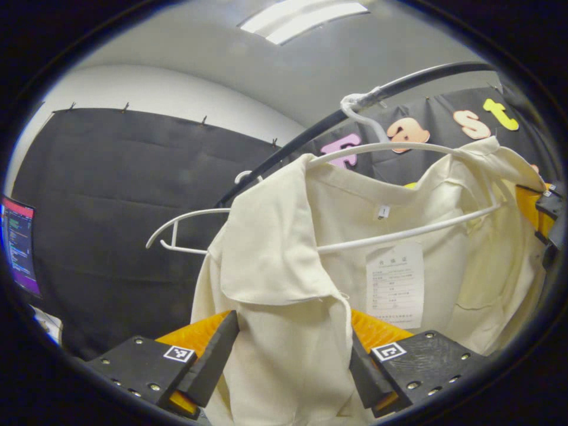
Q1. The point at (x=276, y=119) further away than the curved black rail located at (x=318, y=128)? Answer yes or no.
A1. yes

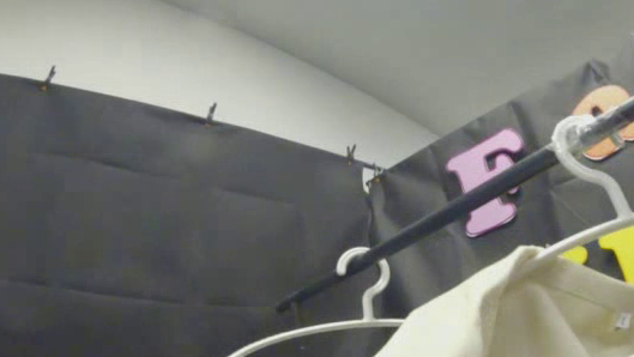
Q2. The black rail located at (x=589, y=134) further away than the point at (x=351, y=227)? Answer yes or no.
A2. no

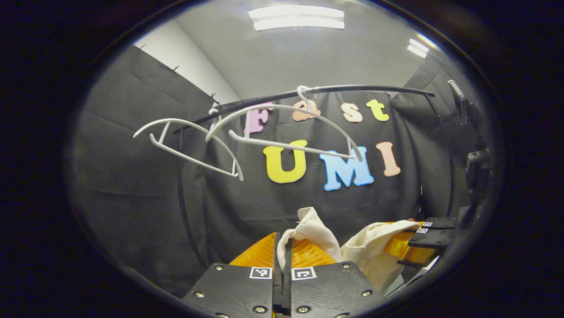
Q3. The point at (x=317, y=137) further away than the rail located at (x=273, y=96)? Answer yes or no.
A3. yes

